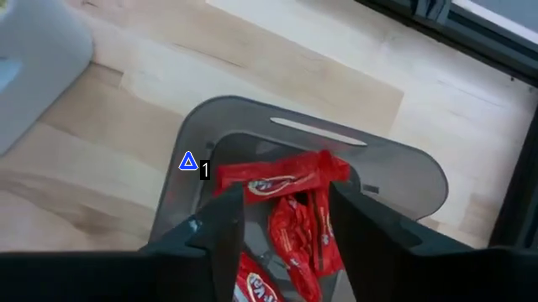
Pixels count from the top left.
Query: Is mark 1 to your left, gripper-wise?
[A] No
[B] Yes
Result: B
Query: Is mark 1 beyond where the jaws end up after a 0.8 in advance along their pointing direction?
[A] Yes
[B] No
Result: A
